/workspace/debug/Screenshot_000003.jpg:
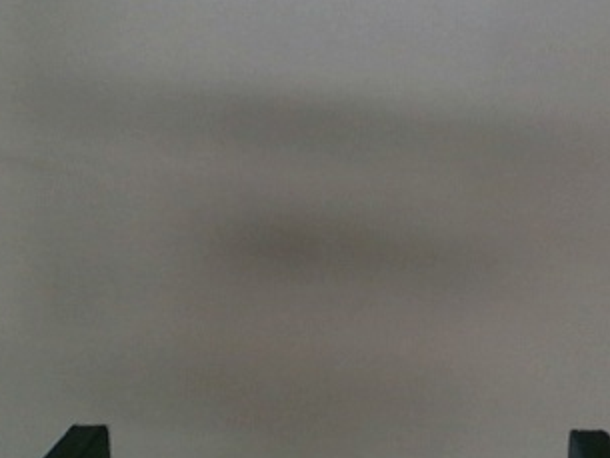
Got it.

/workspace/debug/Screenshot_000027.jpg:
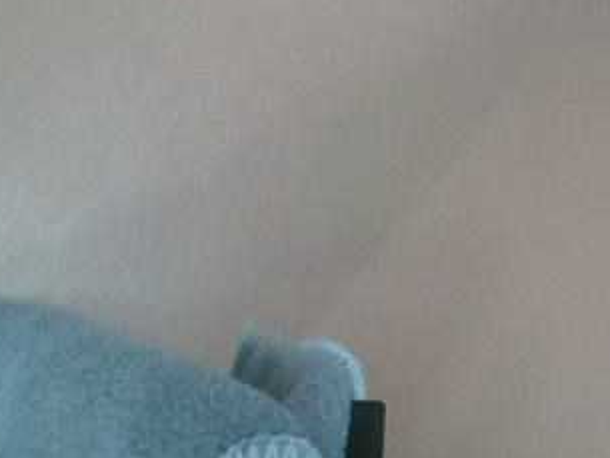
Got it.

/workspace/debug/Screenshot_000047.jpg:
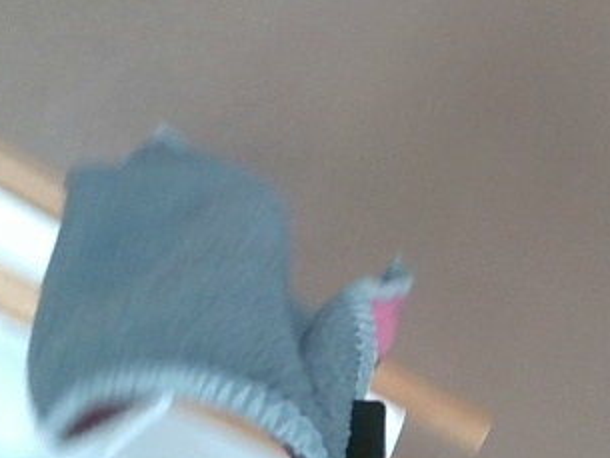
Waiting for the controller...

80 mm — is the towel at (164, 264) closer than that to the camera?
No.
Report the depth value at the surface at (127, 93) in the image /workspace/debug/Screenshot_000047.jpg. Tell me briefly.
Approximately 418 mm.
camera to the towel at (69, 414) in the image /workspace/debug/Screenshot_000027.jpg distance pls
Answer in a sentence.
I'd estimate 259 mm.
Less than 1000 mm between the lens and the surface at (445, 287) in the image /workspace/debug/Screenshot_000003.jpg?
Yes.
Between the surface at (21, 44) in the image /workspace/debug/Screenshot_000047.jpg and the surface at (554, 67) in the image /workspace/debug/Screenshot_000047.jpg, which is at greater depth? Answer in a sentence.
The surface at (554, 67) in the image /workspace/debug/Screenshot_000047.jpg is further away.
